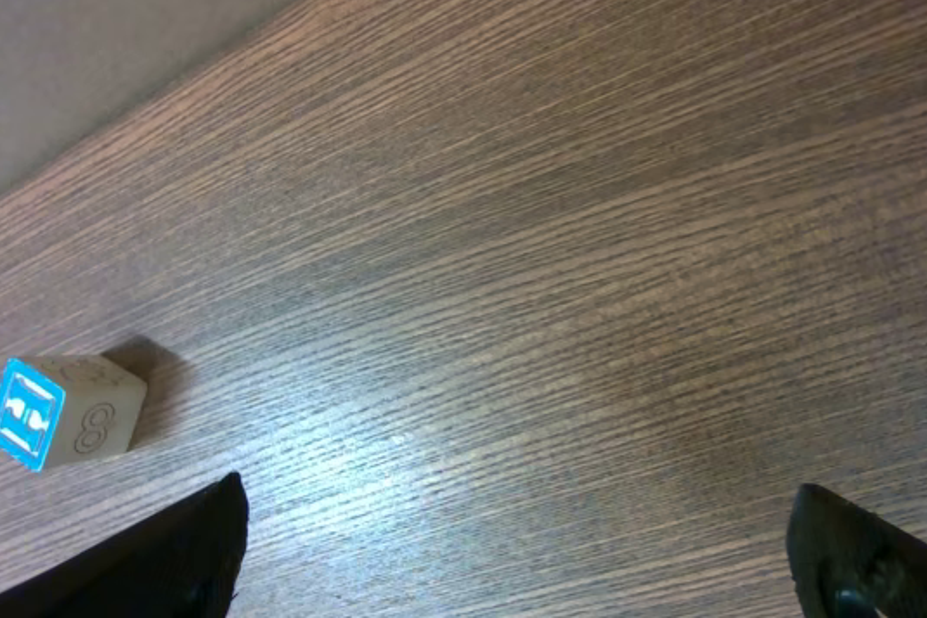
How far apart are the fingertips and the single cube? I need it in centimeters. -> 16.6
